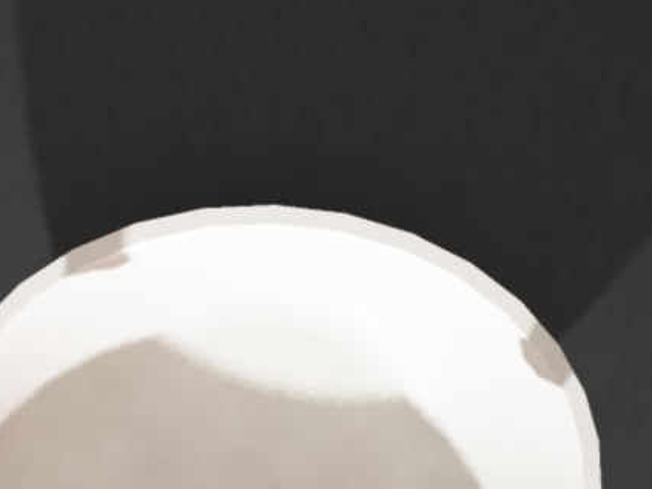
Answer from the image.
- How far away from the viewer does point (341, 346) sit?
- 142 millimetres
- How far away from the viewer does the bowl located at (262, 446) sit?
- 150 millimetres
- How far away from the viewer does point (90, 187) sit?
- 130 millimetres
- How far away from the viewer does point (350, 116) sit?
- 129 millimetres
